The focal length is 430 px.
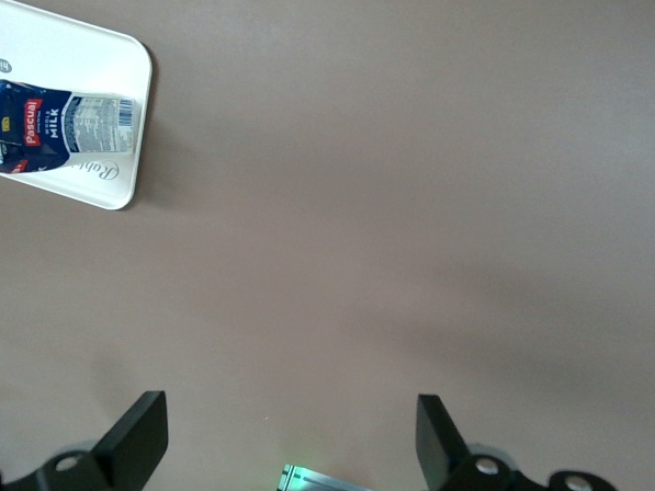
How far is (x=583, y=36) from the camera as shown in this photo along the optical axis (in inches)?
18.16

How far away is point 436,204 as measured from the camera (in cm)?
52.8

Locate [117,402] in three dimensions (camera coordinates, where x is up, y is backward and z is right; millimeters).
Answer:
(-254, -673, -337)

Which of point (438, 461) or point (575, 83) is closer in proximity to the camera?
point (438, 461)

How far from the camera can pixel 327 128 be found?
520 mm

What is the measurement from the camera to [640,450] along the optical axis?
0.585m

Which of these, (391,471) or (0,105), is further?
(391,471)

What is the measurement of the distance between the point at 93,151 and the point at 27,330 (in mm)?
357

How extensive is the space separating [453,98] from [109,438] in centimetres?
48.5

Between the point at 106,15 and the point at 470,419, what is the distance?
2.350 feet

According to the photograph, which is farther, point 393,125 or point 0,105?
point 393,125

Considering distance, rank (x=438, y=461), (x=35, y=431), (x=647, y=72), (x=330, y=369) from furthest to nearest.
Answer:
(x=35, y=431) → (x=330, y=369) → (x=647, y=72) → (x=438, y=461)

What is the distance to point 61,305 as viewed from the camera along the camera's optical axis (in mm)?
635

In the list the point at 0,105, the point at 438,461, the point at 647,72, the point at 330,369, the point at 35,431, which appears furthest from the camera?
the point at 35,431

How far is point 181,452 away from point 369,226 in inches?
19.14

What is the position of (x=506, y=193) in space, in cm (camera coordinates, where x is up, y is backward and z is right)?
(6.3, -51.5, 21.6)

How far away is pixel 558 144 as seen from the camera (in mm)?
493

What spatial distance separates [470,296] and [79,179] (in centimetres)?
54.6

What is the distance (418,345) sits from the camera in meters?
0.583

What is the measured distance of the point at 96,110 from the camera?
480mm

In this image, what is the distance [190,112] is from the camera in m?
0.533

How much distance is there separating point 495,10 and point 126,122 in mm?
453

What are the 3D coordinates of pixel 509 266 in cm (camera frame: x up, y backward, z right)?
(-2.7, -53.8, 23.1)
